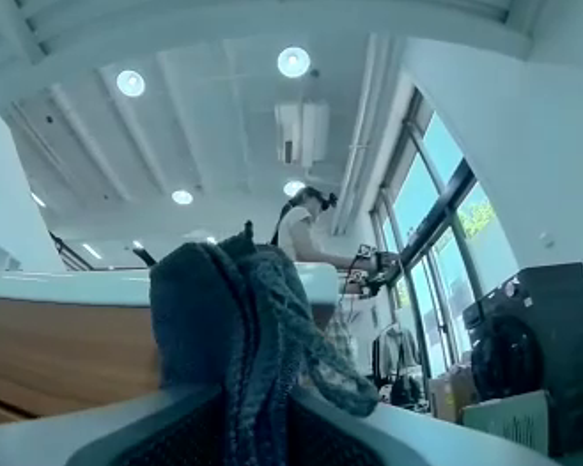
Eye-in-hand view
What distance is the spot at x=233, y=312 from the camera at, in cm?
9.4cm
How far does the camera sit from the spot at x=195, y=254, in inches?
3.9in
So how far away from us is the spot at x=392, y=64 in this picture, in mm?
3957mm
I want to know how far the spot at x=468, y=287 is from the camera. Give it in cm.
318.5cm
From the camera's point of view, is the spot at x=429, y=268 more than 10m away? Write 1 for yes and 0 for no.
0
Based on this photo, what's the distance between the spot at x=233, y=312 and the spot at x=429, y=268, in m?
4.649m
